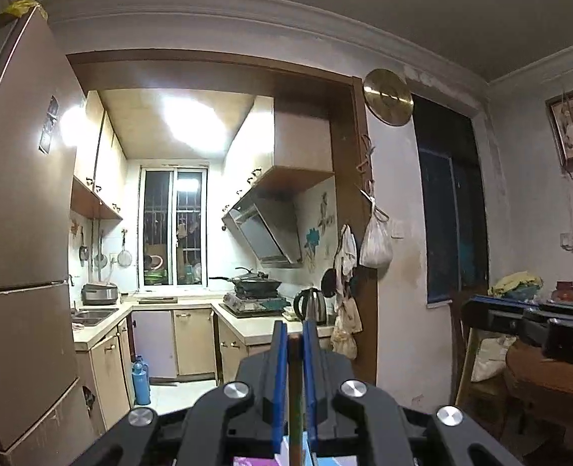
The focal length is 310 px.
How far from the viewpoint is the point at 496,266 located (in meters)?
1.92

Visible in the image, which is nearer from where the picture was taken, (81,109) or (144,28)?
(81,109)

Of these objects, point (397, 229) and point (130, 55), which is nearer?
point (130, 55)

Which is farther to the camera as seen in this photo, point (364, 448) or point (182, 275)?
point (182, 275)

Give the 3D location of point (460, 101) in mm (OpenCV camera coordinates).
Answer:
(1278, -1007, 1880)

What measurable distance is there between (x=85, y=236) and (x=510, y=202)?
377.1cm

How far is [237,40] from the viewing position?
4.298 feet

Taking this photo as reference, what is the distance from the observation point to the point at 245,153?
2.27 meters

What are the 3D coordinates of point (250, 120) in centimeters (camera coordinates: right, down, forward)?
(-26.9, -82.7, 216.1)

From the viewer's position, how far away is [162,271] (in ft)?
10.47

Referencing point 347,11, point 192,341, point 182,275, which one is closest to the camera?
point 347,11

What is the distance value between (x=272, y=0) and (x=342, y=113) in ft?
2.53

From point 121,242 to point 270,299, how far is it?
6.166 feet

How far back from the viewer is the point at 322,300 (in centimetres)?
174.4

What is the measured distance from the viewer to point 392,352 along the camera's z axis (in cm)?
140.5

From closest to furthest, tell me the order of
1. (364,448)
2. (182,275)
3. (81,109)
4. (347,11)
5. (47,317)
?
(364,448) → (47,317) → (81,109) → (347,11) → (182,275)

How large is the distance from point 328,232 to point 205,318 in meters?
1.55

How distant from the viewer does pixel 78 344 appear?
116.4 centimetres

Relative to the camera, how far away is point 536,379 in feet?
2.21

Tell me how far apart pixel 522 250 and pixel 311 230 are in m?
1.61

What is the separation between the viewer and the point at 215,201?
341.6 centimetres

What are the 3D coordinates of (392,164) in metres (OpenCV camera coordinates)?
(0.551, -0.366, 1.532)

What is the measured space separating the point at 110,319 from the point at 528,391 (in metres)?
2.31
